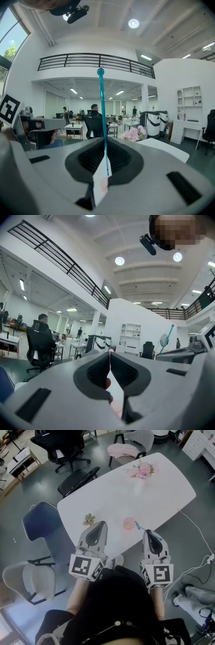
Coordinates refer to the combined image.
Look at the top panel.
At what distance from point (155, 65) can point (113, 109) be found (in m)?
4.72

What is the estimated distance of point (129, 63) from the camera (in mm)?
2597

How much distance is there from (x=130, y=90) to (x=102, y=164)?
4.44m

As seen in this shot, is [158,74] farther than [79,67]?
Yes

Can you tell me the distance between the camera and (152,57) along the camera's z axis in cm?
344.5

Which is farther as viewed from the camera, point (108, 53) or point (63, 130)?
point (63, 130)

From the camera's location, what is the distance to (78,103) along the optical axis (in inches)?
222.30

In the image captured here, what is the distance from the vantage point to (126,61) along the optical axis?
2.62 m

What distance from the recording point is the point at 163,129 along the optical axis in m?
1.89

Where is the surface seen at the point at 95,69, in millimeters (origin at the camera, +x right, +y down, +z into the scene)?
(-447, -1427, 2137)

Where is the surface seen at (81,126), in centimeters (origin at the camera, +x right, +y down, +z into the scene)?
(-97.3, 71.5, 220.8)

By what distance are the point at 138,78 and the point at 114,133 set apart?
2.60 metres

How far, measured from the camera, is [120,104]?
6095 millimetres

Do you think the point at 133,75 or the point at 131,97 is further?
the point at 131,97

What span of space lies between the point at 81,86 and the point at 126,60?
2871mm

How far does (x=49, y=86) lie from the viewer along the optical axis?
2780 mm

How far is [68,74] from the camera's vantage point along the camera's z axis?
6.354 ft

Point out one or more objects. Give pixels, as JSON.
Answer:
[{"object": "stick", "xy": [103, 122]}]
